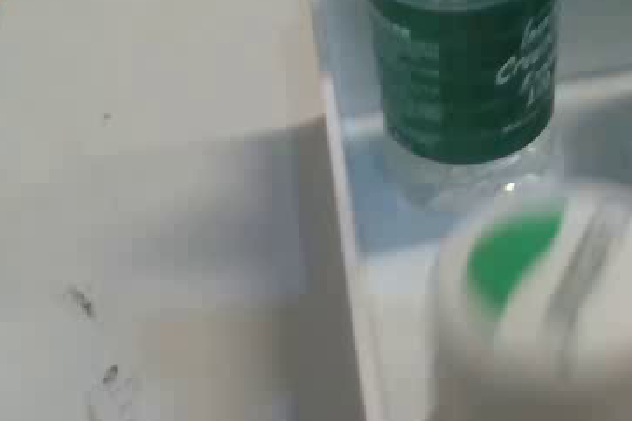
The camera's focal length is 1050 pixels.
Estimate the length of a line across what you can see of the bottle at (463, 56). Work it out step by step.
True size ≈ 5.7 cm
Endpoints: (376, 56), (556, 56)
Size in pixels = 556 − 376 = 180 px
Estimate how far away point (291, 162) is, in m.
0.41
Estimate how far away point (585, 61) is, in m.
0.41
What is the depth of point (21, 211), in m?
0.41
